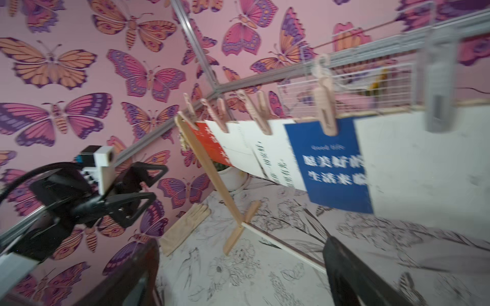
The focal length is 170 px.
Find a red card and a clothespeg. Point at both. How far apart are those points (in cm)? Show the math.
Red card: pixel (205, 135), depth: about 40.8 cm
Clothespeg: pixel (259, 114), depth: about 23.5 cm
Difference across the image: about 11.1 cm
Depth difference = 40.8 - 23.5 = 17.3 cm
Straight-line distance = sqrt(difference across the image^2 + depth difference^2) = sqrt(11.1^2 + 17.3^2) = 20.6 cm
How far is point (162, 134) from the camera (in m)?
0.786
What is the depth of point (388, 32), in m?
0.393
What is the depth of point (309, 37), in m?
0.506
